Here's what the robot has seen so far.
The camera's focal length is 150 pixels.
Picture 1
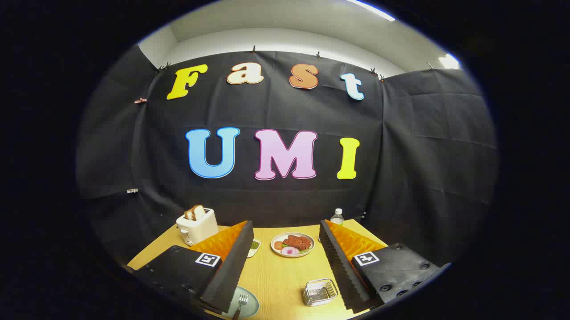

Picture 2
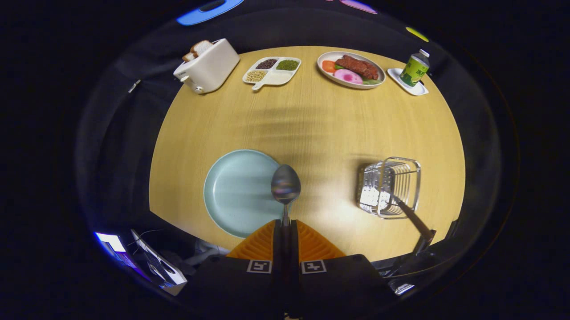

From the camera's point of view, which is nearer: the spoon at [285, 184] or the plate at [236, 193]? Should be the spoon.
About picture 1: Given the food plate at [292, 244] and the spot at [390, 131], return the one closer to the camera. The food plate at [292, 244] is the nearer one.
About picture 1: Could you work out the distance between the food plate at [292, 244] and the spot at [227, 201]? ~46.8 cm
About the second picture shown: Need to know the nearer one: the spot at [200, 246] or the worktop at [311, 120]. The nearer one is the worktop at [311, 120].
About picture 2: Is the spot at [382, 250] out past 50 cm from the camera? no
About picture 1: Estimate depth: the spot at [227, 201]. Approximately 79.5 cm.
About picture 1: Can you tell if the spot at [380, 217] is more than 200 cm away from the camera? no
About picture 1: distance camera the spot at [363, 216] I'd estimate 106.7 cm.
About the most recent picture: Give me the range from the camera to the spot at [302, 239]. That's 10.2 cm.
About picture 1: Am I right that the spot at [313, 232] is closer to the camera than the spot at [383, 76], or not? yes
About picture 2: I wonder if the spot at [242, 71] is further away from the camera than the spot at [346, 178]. yes
